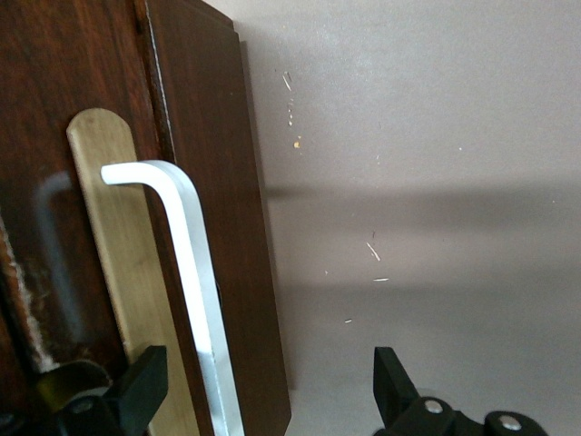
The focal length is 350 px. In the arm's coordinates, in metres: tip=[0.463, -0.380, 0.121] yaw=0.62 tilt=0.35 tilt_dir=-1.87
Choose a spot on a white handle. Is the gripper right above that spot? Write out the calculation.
White handle: at (195, 272)
Spot straight below the gripper: (325, 252)
Gap right in the image ≈ -0.020 m
Gap up in the image ≈ 0.051 m (as if seen from straight overhead; perspective puts the point's pixel below the landing spot)
Image right, in the arm's axes = (cos(yaw), sin(yaw)) = (cos(0.62), sin(0.62)) = (0.814, 0.581)
Image up, in the arm's axes = (-sin(yaw), cos(yaw)) = (-0.581, 0.814)
Move = gap right × image right + gap up × image up = -0.020 × (0.814, 0.581) + 0.051 × (-0.581, 0.814) = (-0.046, 0.030) m
Goal = tip + move = (0.463, -0.380) + (-0.046, 0.030) = (0.417, -0.350) m
Distance to move = √((-0.046)² + 0.030²) = 0.055 m
Lined up (within 0.02 m)? 0.055 ≥ 0.02, so no
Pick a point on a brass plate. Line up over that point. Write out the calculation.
Brass plate: at (118, 272)
Spot straight below the gripper: (325, 252)
Gap right in the image ≈ -0.047 m
Gap up in the image ≈ 0.052 m (as if seen from straight overhead; perspective puts the point's pixel below the landing spot)
Image right, in the arm's axes = (cos(yaw), sin(yaw)) = (cos(0.62), sin(0.62)) = (0.814, 0.581)
Image up, in the arm's axes = (-sin(yaw), cos(yaw)) = (-0.581, 0.814)
Move = gap right × image right + gap up × image up = -0.047 × (0.814, 0.581) + 0.052 × (-0.581, 0.814) = (-0.068, 0.015) m
Goal = tip + move = (0.463, -0.380) + (-0.068, 0.015) = (0.395, -0.365) m
Distance to move = √((-0.068)² + 0.015²) = 0.070 m
Lined up already (within 0.02 m)? 0.070 ≥ 0.02, so no
